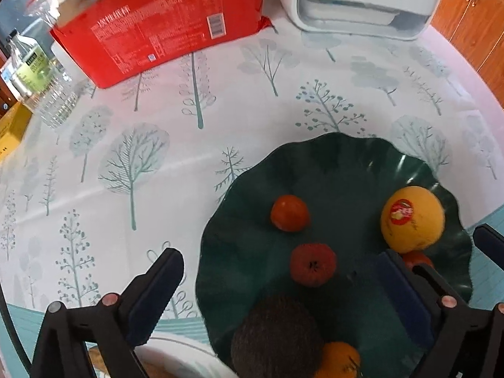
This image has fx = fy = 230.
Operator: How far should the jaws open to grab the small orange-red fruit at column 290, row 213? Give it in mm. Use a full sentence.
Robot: For the small orange-red fruit at column 290, row 213, the width is 30 millimeters.
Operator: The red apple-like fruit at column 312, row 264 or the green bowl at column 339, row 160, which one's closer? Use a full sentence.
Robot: Between the green bowl at column 339, row 160 and the red apple-like fruit at column 312, row 264, the one that comes first in depth is the red apple-like fruit.
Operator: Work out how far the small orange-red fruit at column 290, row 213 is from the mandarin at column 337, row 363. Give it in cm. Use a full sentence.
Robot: The small orange-red fruit at column 290, row 213 and the mandarin at column 337, row 363 are 11.9 centimeters apart.
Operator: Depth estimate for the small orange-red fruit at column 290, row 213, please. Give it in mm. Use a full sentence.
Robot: The camera sees the small orange-red fruit at column 290, row 213 at a depth of 172 millimeters.
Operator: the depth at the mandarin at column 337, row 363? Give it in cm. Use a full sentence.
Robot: In camera coordinates, the mandarin at column 337, row 363 has a depth of 12.1 centimeters.
